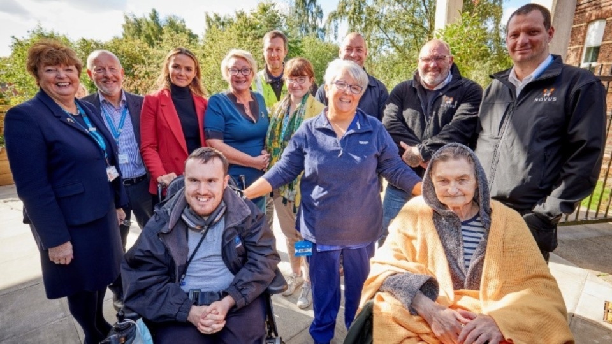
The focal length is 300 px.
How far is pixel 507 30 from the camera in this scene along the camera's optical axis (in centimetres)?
216

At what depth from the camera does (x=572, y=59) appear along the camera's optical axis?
1057 cm

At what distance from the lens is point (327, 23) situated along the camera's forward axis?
16.9 meters

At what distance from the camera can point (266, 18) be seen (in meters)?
18.8

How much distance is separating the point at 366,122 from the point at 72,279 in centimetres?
213

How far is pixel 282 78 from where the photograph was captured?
3480 mm

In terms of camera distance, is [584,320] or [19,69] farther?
[19,69]

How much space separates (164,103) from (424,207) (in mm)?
2180

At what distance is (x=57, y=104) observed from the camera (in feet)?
6.10

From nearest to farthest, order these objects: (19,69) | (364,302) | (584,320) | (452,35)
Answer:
(364,302)
(584,320)
(452,35)
(19,69)

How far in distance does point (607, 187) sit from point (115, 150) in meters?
8.94

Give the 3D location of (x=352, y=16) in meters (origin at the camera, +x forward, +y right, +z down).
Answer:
(15.10, 2.32, -7.83)

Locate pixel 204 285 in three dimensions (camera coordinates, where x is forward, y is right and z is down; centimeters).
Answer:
(179, -60, 68)

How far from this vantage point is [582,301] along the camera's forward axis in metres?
2.71

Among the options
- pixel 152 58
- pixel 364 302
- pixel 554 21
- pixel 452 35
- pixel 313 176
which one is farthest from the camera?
pixel 152 58

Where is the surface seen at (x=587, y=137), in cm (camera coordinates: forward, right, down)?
(174, 163, -20)

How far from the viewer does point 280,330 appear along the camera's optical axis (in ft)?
8.02

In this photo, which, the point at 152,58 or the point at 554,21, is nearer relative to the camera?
the point at 554,21

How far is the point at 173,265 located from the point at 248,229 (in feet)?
1.54

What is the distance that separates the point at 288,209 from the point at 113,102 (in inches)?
72.1

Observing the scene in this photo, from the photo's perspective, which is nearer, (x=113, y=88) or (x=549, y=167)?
(x=549, y=167)

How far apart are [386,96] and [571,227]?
3.64 m

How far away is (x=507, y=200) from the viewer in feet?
6.57
